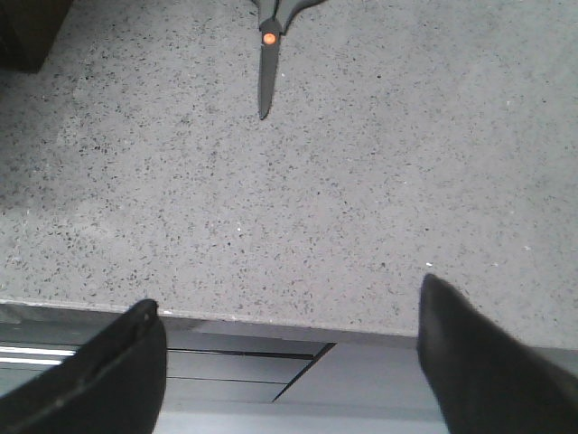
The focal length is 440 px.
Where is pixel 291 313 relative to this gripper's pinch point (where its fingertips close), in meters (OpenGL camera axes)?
(0.000, -0.034, -0.158)

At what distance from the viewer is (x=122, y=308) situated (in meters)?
0.264

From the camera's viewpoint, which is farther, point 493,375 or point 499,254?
point 499,254

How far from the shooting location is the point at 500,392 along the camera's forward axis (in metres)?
0.077

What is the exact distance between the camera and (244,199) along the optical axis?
0.308 m

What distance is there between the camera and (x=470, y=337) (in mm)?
89

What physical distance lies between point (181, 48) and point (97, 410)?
335 millimetres

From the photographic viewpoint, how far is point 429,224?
0.317 meters

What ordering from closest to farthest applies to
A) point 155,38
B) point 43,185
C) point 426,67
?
point 43,185
point 155,38
point 426,67

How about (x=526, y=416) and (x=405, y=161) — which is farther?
(x=405, y=161)

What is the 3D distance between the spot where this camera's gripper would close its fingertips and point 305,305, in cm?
16.5

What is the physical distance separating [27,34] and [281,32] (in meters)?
0.193

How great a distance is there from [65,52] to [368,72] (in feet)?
0.795

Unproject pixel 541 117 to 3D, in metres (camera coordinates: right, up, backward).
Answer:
(0.216, 0.076, -0.380)

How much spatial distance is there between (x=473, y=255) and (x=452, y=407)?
23.2 cm

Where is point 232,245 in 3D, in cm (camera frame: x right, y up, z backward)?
(-3.5, -2.6, -29.1)

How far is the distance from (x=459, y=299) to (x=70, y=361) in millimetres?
85

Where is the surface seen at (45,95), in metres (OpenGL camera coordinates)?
(-0.175, 0.081, -0.326)

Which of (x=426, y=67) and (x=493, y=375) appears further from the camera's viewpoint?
(x=426, y=67)

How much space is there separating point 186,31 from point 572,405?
0.378 metres

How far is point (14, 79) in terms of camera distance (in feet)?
1.081

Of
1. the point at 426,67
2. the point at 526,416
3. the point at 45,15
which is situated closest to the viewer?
the point at 526,416

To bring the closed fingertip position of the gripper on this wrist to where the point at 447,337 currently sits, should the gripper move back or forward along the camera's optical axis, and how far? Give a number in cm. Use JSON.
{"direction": "back", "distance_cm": 1.8}

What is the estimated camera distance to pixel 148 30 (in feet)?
1.214

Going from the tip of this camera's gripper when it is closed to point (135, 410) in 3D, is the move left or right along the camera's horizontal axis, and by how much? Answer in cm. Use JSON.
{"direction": "left", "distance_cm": 3.5}

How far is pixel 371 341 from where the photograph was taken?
0.950 feet

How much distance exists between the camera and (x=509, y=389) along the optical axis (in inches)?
2.93
